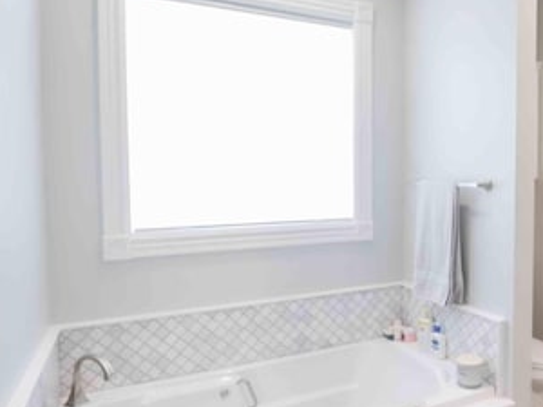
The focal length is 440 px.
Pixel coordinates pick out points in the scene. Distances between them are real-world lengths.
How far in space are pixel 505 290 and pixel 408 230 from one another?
814 mm

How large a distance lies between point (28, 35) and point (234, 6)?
859 mm

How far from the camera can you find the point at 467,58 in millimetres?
1898

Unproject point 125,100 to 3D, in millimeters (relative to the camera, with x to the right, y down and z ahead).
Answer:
(-589, -457, 2164)

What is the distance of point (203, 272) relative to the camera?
2.28 meters

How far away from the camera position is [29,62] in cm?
191

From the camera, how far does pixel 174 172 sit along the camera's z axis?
2265 millimetres

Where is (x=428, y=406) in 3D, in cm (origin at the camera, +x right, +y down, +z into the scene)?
(65, 83, 170)

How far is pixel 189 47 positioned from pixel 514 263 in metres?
1.80

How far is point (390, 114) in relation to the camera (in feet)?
7.99

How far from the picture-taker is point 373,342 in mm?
2379

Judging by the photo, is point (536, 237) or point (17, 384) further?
point (536, 237)

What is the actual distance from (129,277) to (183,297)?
0.25m

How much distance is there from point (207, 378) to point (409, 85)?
185 cm

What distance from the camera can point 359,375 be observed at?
2.34 metres

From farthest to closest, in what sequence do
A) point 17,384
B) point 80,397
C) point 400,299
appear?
1. point 400,299
2. point 80,397
3. point 17,384

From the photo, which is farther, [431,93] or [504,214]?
[431,93]

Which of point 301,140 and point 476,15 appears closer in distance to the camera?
point 476,15

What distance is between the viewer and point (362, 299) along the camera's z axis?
2435mm

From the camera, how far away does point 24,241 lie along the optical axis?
69.1 inches

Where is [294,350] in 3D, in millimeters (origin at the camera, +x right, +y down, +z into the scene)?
(152, 765, 2349)

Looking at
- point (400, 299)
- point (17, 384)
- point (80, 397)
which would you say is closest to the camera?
point (17, 384)

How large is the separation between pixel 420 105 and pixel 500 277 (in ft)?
3.42
